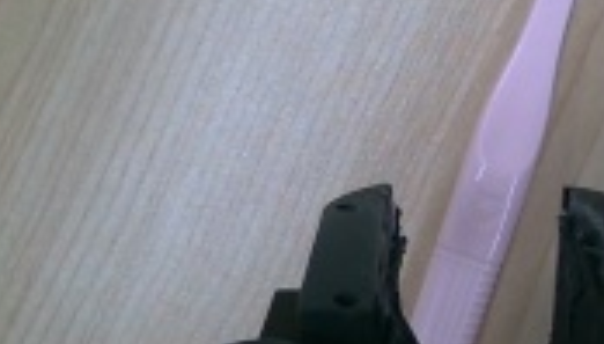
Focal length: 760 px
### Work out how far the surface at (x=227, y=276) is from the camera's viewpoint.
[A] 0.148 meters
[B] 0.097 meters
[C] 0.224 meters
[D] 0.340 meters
A

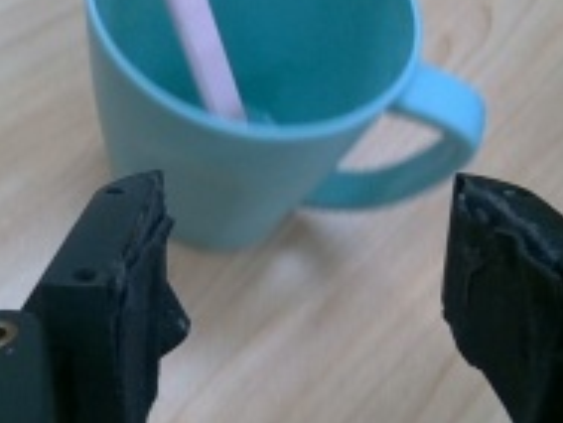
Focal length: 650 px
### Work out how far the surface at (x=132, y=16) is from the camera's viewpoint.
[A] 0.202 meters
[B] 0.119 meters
A

